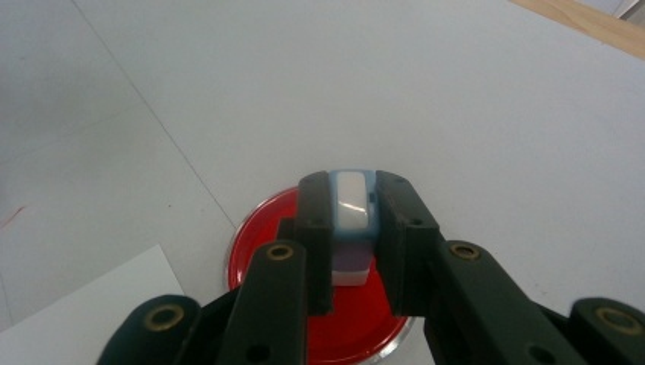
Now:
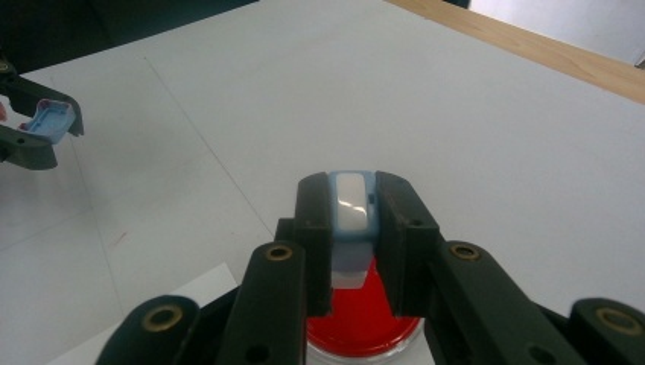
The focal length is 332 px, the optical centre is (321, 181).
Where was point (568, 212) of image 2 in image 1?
[566, 181]
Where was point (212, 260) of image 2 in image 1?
[142, 241]
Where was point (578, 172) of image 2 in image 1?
[576, 136]
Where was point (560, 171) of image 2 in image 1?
[557, 134]
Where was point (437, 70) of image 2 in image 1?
[421, 14]
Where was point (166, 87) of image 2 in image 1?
[87, 19]
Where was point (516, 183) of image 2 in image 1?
[510, 147]
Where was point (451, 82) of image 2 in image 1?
[436, 29]
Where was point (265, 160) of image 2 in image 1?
[214, 114]
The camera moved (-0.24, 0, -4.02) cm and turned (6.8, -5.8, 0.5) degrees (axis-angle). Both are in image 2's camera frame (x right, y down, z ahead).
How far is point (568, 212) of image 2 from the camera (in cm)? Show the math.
Match in image 1: (566, 181)
Lens distortion: small
Without the rotation = (566, 181) rotated by (-6.8, 5.8, -0.5) degrees = (625, 220)
Disparity in x = 625 - 568 = 57 px
Pixels from centre = 625 - 321 = 304 px
Depth = (focal length × move right - pixels from centre × move ahead) / disparity = (332 × (-0.24) - 304 × (-4.02)) / 57 = (-79.68 - (-1222.08)) / 57 = 1142.4 / 57 = 20.0 cm
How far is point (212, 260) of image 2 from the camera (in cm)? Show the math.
Match in image 1: (142, 241)
Lens distortion: small
Without the rotation = (142, 241) rotated by (-6.8, 5.8, -0.5) degrees = (180, 280)
Disparity in x = 180 - 212 = -32 px
Pixels from centre = 180 - 321 = -141 px
Depth = (focal length × move right - pixels from centre × move ahead) / disparity = (332 × (-0.24) - (-141) × (-4.02)) / (-32) = (-79.68 - 566.82) / (-32) = -646.5 / (-32) = 20.2 cm
